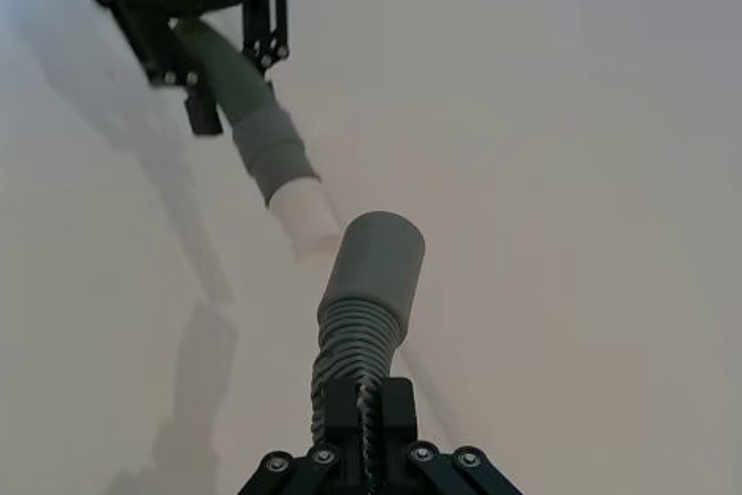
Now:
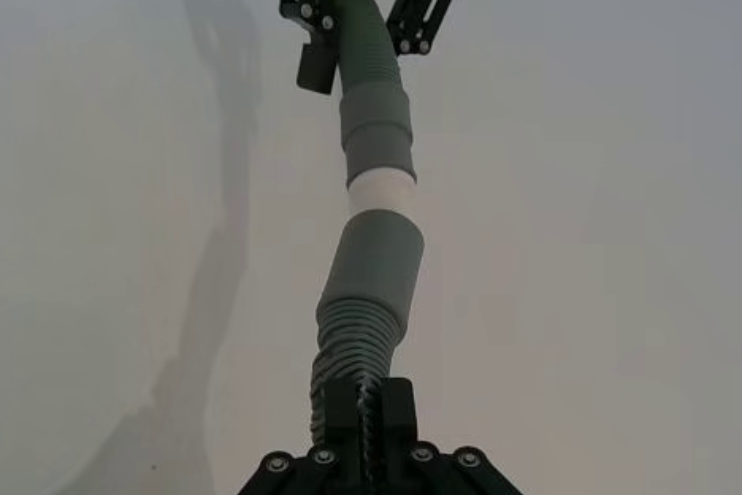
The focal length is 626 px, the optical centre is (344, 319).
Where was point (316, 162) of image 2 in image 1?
[247, 184]
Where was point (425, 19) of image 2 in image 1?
[273, 29]
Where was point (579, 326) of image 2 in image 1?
[547, 218]
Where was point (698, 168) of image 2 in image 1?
[596, 27]
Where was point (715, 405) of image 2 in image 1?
[694, 238]
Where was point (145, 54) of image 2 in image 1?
[53, 176]
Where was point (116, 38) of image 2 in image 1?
[23, 177]
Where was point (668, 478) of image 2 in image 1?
[677, 321]
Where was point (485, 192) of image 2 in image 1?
[417, 133]
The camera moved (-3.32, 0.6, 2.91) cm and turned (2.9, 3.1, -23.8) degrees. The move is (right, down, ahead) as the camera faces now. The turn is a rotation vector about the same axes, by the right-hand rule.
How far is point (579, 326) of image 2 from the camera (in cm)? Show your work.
In image 1: (547, 218)
Lens distortion: small
With the camera's turn undone = (547, 218) rotated by (-2.9, -3.1, 23.8) degrees = (527, 332)
Shift in x = 527 − 579 = -52 px
Pixels from centre = 527 − 344 = 183 px
Depth = (focal length × move right − pixels from centre × move ahead) / shift = (626 × (-3.32) − 183 × 2.91) / (-52) = (-2078.32 − 532.53) / (-52) = -2610.85 / (-52) = 50.2 cm
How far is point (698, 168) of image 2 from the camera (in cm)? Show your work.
In image 1: (596, 27)
Lens distortion: small
With the camera's turn undone = (596, 27) rotated by (-2.9, -3.1, 23.8) degrees = (640, 184)
Shift in x = 640 − 698 = -58 px
Pixels from centre = 640 − 344 = 296 px
Depth = (focal length × move right − pixels from centre × move ahead) / shift = (626 × (-3.32) − 296 × 2.91) / (-58) = (-2078.32 − 861.36) / (-58) = -2939.68 / (-58) = 50.7 cm
